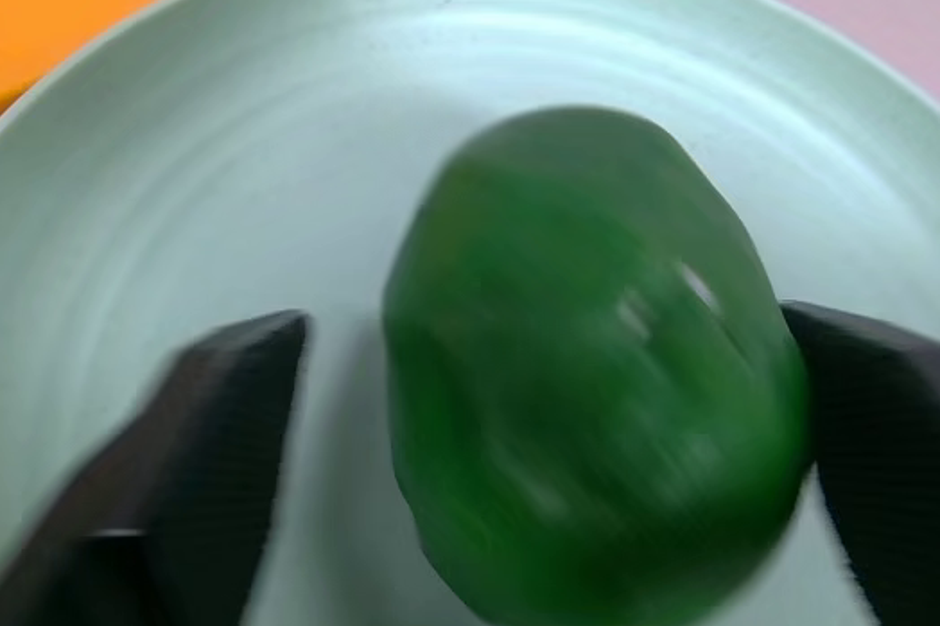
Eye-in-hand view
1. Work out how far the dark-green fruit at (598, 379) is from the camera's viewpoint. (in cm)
7 centimeters
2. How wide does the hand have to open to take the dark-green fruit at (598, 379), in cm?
5 centimeters
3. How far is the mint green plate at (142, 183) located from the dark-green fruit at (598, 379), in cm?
9 centimeters
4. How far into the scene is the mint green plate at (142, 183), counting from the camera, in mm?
125 millimeters
